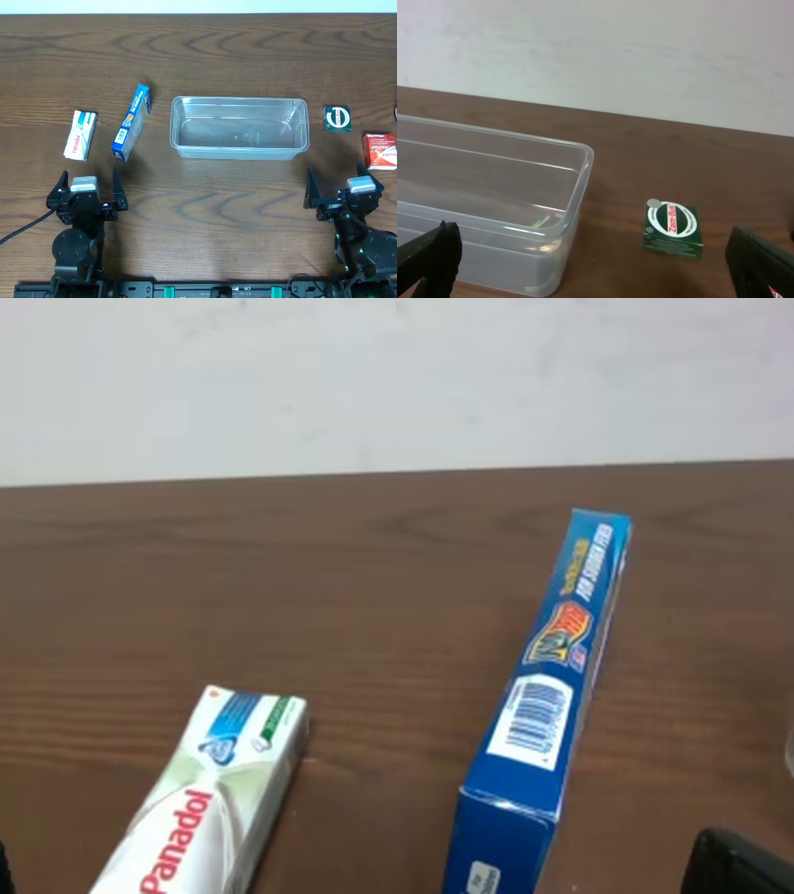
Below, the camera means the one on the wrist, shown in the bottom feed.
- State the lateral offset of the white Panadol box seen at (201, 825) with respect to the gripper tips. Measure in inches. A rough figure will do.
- left by 2 inches
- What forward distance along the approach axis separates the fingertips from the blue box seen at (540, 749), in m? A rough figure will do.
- 0.09 meters
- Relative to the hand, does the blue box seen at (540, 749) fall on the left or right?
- right
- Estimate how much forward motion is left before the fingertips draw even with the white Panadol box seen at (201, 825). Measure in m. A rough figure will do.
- 0.14 meters
